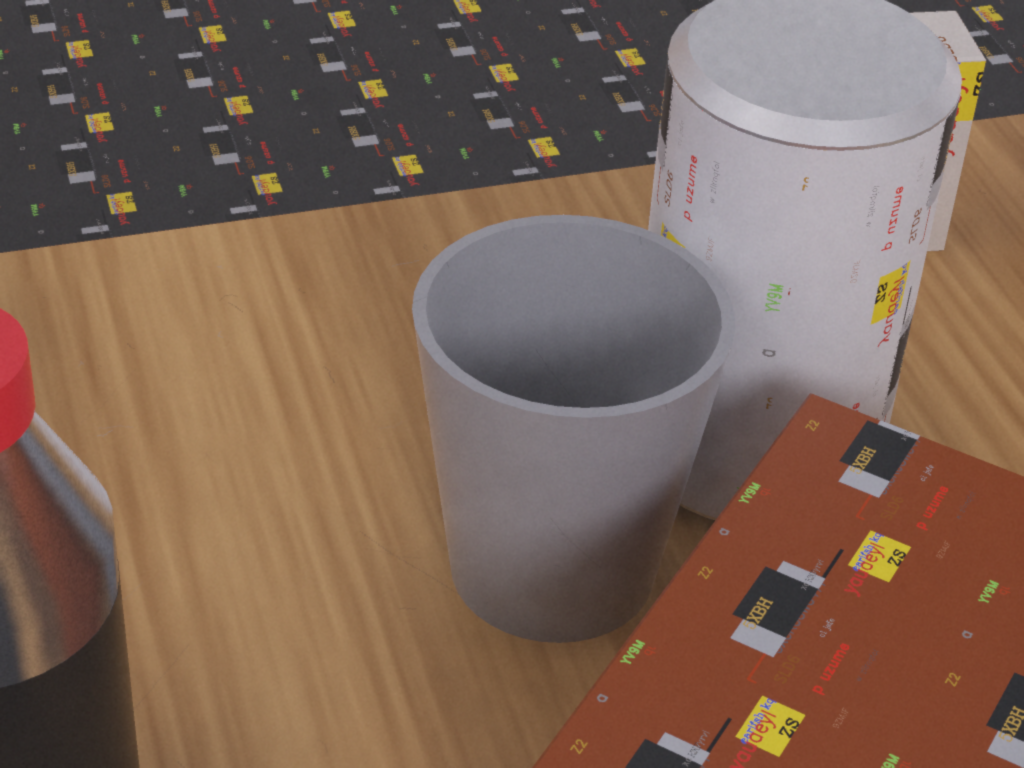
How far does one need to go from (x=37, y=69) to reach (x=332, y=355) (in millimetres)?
1870

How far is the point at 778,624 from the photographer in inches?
16.49

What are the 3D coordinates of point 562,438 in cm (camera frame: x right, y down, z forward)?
(1.1, 1.1, 44.9)

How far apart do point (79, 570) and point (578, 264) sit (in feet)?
0.543

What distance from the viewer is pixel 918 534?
1.444ft

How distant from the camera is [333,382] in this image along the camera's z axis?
57.2 cm

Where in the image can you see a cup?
[558,475]

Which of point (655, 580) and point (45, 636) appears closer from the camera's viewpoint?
point (45, 636)

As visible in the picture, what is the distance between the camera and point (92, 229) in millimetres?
2140

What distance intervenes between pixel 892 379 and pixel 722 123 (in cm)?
9.1

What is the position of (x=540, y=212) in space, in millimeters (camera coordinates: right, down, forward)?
(8, -51, 635)

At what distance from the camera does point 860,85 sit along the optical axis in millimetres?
468

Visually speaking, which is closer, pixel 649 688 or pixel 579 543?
pixel 649 688

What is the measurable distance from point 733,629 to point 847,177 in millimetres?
107

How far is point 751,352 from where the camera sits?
496mm

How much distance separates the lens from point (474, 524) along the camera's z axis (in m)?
0.483

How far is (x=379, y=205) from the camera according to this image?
634 millimetres

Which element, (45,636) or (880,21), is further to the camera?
(880,21)
